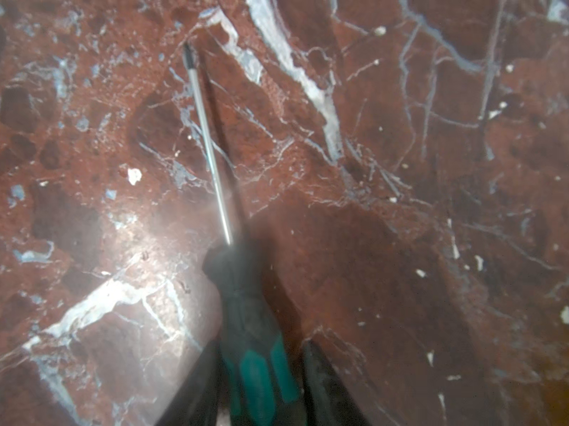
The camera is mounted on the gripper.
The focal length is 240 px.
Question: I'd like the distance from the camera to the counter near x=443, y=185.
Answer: About 10.7 centimeters

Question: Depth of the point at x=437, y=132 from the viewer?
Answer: About 10.8 centimeters

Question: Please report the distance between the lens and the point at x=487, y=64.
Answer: About 11.2 centimeters

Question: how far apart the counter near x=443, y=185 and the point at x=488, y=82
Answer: About 4.6 centimeters

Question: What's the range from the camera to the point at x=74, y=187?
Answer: About 9.1 centimeters

